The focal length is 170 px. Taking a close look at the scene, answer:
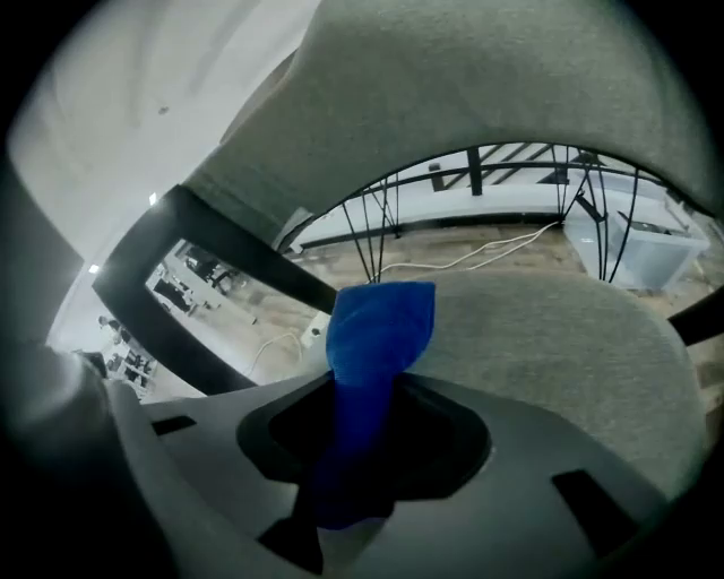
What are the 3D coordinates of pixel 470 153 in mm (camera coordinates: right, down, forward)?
(481, -618, 586)

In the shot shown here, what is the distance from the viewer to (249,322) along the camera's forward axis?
1.066m

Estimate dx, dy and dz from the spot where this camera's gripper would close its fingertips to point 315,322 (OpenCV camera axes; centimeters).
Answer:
(-22.4, 10.7, 67.2)

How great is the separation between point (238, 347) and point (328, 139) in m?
1.321

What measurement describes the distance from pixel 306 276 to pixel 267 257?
1.99 inches

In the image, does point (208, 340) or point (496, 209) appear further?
point (208, 340)

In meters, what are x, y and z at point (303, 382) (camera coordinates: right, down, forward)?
(-0.032, 0.049, 0.081)

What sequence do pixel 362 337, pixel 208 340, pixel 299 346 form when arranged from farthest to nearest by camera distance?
pixel 208 340
pixel 299 346
pixel 362 337

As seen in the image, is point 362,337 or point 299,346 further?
point 299,346

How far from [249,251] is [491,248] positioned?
0.840 meters

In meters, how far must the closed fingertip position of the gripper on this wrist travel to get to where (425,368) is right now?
0.051

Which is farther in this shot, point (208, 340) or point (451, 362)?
point (208, 340)

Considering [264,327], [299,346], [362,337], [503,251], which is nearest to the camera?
[362,337]

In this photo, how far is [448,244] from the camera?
0.757 m

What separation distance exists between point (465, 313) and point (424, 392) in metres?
0.085

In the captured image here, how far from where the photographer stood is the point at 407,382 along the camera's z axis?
0.079m

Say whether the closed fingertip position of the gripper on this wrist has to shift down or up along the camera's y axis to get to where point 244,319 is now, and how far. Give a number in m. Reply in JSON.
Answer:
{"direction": "down", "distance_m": 0.159}

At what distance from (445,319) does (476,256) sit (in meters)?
0.684

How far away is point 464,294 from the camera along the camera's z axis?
0.140 m

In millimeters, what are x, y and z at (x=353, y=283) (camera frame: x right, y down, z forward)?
(-56, -28, 875)

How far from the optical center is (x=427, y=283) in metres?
0.106

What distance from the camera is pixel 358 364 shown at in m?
0.086

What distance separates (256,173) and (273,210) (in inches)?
1.43

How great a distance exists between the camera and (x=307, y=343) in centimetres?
72.9

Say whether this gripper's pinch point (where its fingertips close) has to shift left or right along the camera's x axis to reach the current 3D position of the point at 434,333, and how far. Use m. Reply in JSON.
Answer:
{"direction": "right", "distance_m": 0.063}

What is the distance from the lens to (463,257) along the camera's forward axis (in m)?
0.681

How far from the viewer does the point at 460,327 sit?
12.2cm
